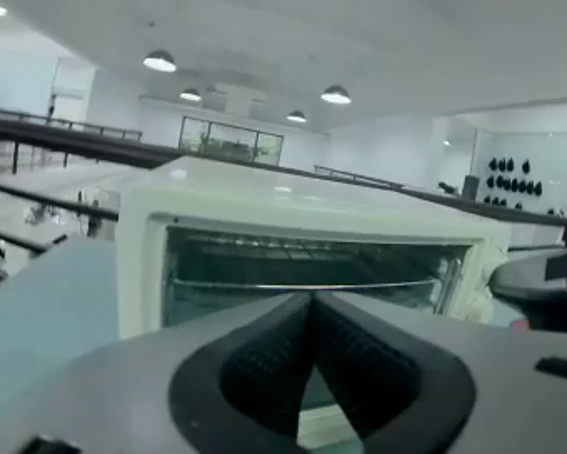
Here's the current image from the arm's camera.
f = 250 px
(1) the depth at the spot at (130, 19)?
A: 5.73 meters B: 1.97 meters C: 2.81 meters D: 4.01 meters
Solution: C: 2.81 meters
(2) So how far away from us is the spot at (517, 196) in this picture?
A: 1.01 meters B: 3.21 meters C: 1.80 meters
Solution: B: 3.21 meters
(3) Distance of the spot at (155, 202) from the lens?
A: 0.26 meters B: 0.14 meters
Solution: B: 0.14 meters
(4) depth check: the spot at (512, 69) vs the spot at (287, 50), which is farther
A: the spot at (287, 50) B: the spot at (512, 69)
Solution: A: the spot at (287, 50)
